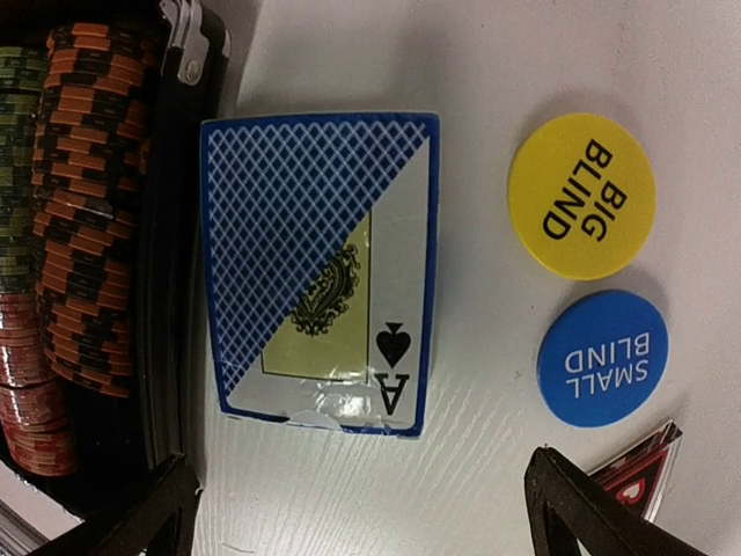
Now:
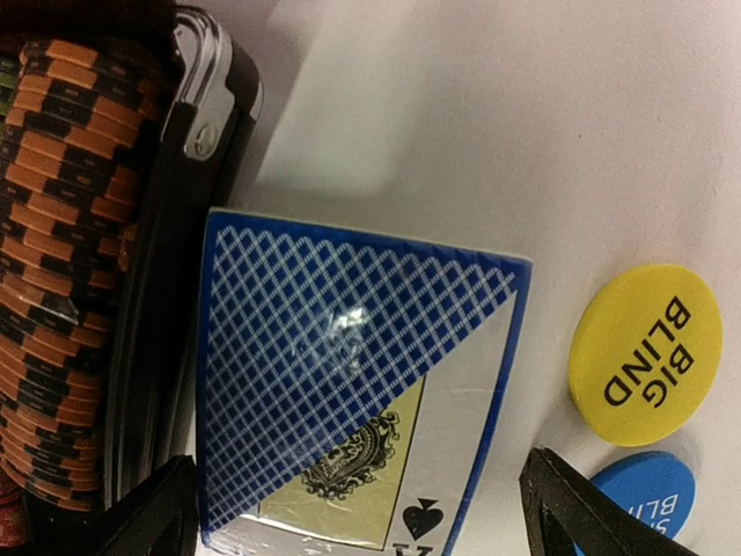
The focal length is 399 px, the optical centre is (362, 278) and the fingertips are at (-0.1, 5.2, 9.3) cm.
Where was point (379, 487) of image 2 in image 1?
[352, 315]
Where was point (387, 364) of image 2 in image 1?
[340, 206]
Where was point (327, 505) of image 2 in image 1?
[314, 341]
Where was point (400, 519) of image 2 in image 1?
[375, 346]
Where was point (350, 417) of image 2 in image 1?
[320, 254]
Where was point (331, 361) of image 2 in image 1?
[300, 211]
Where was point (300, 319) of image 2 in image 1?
[273, 183]
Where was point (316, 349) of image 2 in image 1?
[288, 204]
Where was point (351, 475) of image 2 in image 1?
[328, 307]
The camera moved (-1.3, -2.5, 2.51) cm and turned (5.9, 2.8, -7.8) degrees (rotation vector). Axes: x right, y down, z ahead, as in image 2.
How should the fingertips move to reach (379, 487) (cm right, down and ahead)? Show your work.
Same point in image 1: (352, 315)
Lens distortion: too large to triangulate
Depth by eye ≈ 7.7 cm
Right of the camera ≈ 0.4 cm
Down from the camera ≈ 4.5 cm
Offset = (right, down, depth) - fingertips = (0.4, 4.5, 7.7) - (-0.1, 5.2, 9.3) = (0.5, -0.7, -1.6) cm
If I closed now, would that point be between the fingertips? maybe
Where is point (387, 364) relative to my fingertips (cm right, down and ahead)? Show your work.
Same point in image 1: (340, 206)
Lens distortion: small
Corrected for the turn = (340, 206) rotated by (-5.9, -2.8, 7.8) degrees = (328, 244)
Parallax in y = 244 - 364 = -120 px
Pixels from centre = 244 - 278 = -34 px
Depth = (focal length · move down - pixels from centre · move ahead) / parallax = (399 · (-2.5) - (-34) · 2.51) / (-120) = (-997.5 - (-85.34)) / (-120) = -912.16 / (-120) = 7.6 cm
Right of the camera = (x - centre x) · depth / focal length = (387 - 362) · 7.6 / 399 = 0.5 cm
Down from the camera = (y - centre y) · depth / focal length = (364 - 278) · 7.6 / 399 = 1.6 cm
Offset = (right, down, depth) - fingertips = (0.5, 1.6, 7.6) - (-0.1, 5.2, 9.3) = (0.6, -3.6, -1.7) cm
If I closed now, would that point be between the fingertips? no
